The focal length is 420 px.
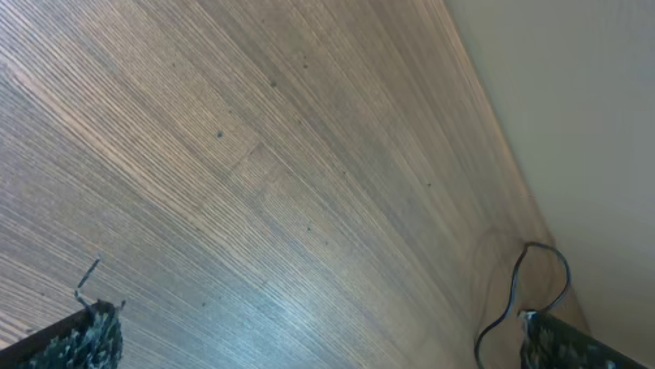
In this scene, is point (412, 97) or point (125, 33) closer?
point (125, 33)

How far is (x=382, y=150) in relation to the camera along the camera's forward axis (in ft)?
1.554

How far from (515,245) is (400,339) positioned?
0.267 metres

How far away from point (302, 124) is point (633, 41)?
32.7 centimetres

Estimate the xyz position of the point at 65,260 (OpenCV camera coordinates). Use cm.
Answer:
(-19.0, 5.5, 30.4)

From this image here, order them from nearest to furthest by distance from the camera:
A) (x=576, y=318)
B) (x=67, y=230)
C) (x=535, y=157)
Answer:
(x=67, y=230)
(x=535, y=157)
(x=576, y=318)

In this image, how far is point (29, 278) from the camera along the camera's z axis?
0.961ft

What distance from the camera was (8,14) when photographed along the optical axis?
262 mm

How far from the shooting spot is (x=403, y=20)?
1.509 ft

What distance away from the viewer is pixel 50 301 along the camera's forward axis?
303mm

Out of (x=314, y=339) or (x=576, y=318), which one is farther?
(x=576, y=318)

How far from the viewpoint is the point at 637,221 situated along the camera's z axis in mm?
585

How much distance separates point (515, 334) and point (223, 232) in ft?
1.950

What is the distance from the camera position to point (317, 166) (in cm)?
42.4

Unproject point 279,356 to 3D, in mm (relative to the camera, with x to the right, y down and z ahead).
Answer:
(-50, 177, 435)

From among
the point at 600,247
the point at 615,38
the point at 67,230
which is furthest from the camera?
the point at 600,247

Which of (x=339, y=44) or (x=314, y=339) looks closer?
(x=339, y=44)

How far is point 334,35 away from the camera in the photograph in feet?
1.345

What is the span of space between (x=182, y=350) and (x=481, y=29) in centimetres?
46.9

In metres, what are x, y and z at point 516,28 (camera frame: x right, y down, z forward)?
(0.211, -0.175, 0.467)

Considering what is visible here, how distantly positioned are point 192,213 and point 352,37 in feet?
0.758

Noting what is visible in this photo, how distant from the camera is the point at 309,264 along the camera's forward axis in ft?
1.437

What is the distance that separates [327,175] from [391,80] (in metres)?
0.130
